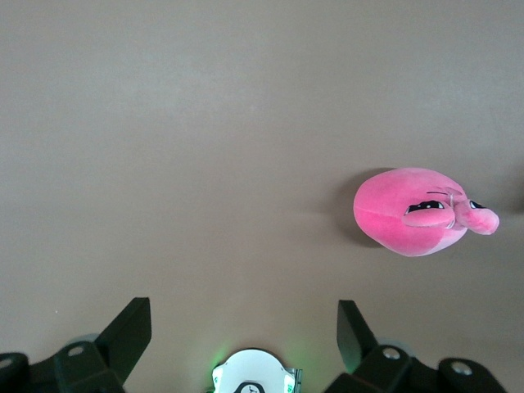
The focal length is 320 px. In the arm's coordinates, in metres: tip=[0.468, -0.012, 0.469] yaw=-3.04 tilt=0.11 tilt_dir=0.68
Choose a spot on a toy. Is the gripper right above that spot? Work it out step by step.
Toy: at (413, 210)
Where the gripper would land: (280, 197)
Offset right in the picture: about 0.190 m
Offset up in the picture: about 0.002 m
Picture right, in the arm's axes = (cos(yaw), sin(yaw)) = (cos(-3.04), sin(-3.04)) = (-0.995, -0.101)
Picture up, in the arm's axes = (-sin(yaw), cos(yaw)) = (0.101, -0.995)
Move = offset right * picture right + offset up * picture up = 0.190 * (-0.995, -0.101) + 0.002 * (0.101, -0.995) = (-0.189, -0.021) m
Target = tip + move = (0.468, -0.012) + (-0.189, -0.021) = (0.279, -0.033) m
Length of the move = sqrt((-0.189)^2 + (-0.021)^2) = 0.190 m
Lined up (within 0.02 m)? 0.190 >= 0.02, so no
